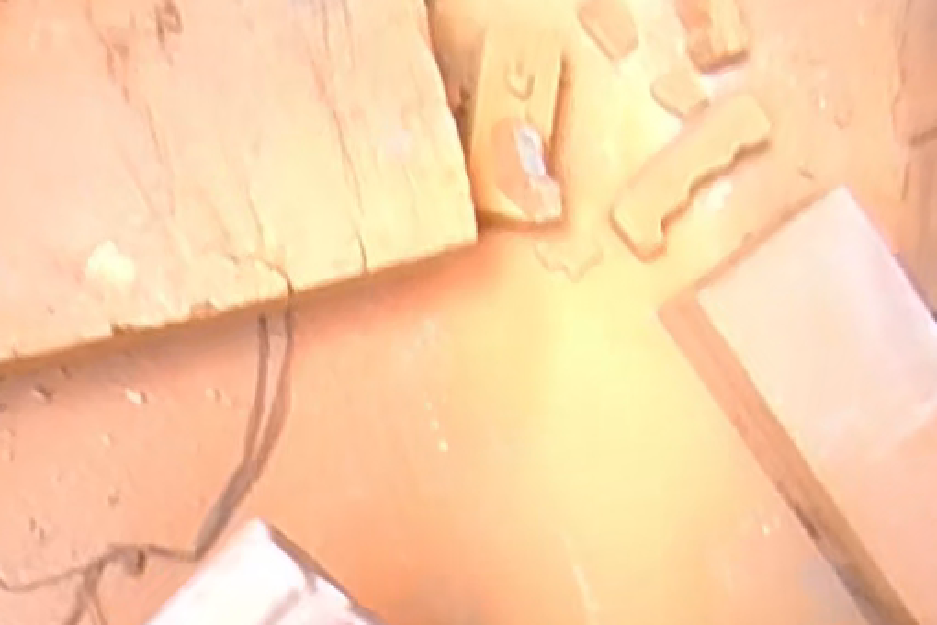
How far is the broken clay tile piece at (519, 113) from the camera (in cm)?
37.5
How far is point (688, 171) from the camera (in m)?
0.38
